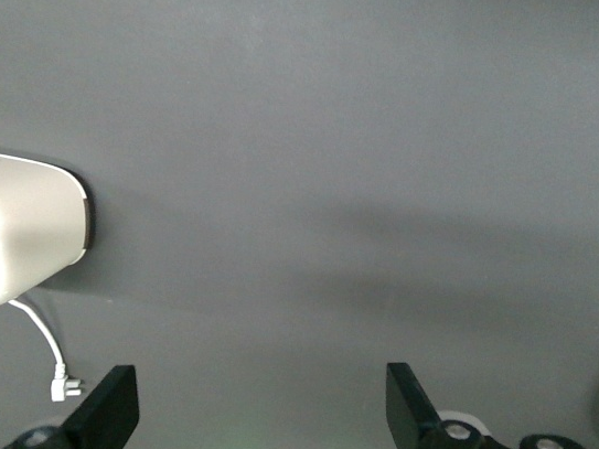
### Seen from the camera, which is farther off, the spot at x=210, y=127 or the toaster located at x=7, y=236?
the spot at x=210, y=127

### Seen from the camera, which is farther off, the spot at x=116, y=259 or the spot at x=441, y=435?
the spot at x=116, y=259

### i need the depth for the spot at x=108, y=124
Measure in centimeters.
about 52.3 centimetres

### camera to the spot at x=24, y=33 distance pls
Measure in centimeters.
about 50.0 centimetres

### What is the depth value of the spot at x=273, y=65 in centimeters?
about 48.8 centimetres

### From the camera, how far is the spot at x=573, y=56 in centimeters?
about 46.1 centimetres

